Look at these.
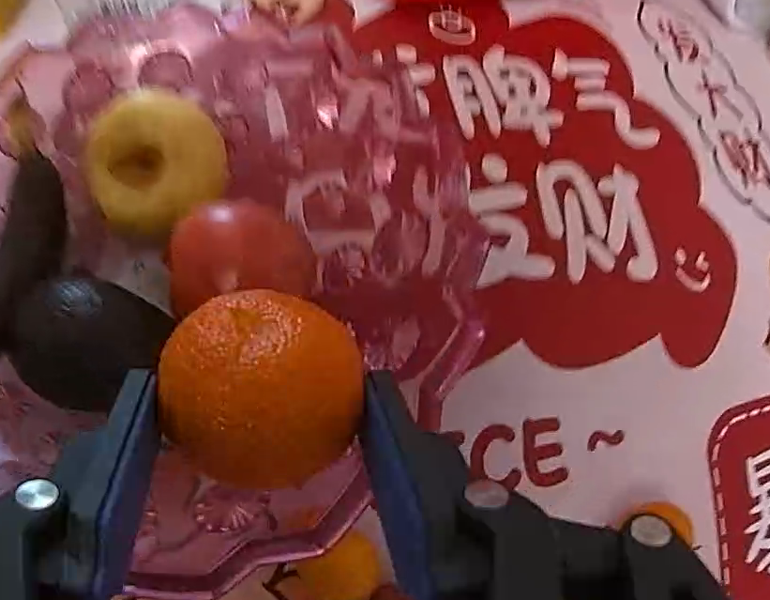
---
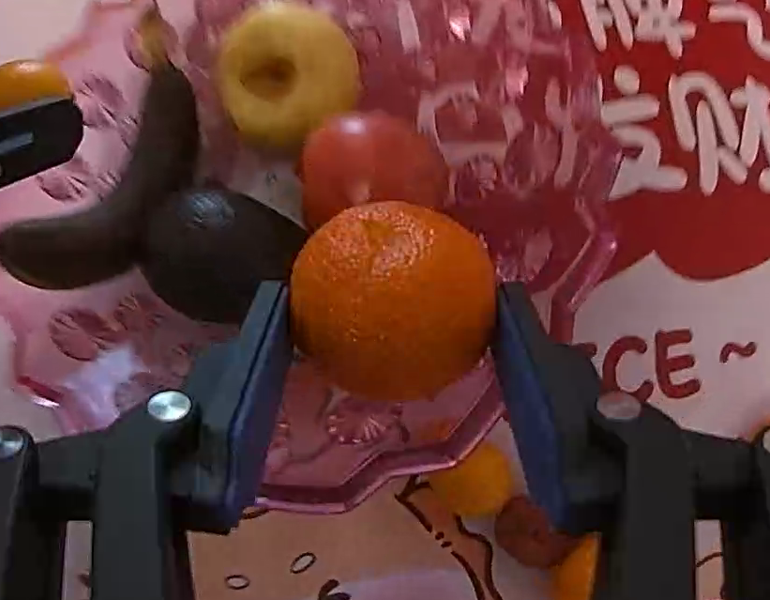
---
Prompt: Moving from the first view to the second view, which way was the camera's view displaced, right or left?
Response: left

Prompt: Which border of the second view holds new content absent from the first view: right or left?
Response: left

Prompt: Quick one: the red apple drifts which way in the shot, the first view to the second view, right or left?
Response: right

